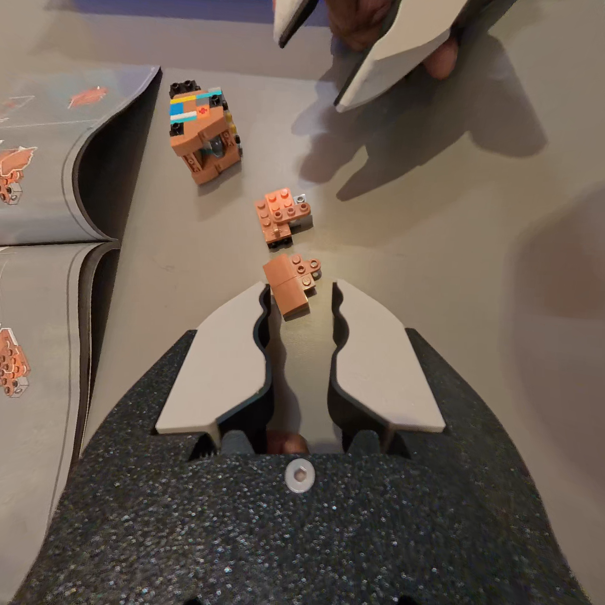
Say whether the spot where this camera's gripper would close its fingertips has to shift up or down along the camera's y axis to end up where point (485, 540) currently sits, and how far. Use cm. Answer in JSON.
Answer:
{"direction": "down", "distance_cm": 4.9}

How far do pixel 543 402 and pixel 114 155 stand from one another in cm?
31.5

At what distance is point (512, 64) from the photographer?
7.22 inches

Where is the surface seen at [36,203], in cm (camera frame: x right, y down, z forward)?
(-14.9, -5.6, 14.2)

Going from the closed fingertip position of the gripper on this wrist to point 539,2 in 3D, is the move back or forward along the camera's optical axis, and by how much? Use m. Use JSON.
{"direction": "forward", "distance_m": 0.052}

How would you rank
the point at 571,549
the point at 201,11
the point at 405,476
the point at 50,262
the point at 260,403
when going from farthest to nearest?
1. the point at 201,11
2. the point at 50,262
3. the point at 571,549
4. the point at 260,403
5. the point at 405,476

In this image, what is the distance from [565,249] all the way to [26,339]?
1.016 ft

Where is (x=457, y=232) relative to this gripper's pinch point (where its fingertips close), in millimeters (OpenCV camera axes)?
(94, -33, 10)

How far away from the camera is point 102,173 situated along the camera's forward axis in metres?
0.188

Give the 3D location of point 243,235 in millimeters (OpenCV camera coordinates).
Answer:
(-39, -44, 166)

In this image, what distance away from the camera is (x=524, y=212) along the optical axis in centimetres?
15.4

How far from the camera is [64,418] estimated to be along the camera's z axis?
0.138 m

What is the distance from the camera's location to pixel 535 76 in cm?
17.9

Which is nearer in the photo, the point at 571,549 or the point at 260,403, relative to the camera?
the point at 260,403

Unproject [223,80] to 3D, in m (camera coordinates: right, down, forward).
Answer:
(-0.063, -0.177, 0.203)

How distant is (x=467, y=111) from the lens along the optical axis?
176 mm

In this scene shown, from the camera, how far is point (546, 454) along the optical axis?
0.397 feet

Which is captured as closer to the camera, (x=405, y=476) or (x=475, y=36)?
(x=405, y=476)

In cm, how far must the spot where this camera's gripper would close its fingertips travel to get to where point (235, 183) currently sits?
9.3

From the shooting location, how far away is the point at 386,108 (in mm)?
183

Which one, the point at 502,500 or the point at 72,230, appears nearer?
the point at 502,500

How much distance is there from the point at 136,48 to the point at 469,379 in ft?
1.183

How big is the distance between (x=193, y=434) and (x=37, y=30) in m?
0.404

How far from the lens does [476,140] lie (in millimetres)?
170

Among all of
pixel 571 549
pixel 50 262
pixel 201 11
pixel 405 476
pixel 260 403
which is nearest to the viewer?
pixel 405 476

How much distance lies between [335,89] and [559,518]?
0.284 meters

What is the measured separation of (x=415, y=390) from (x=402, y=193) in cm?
13.8
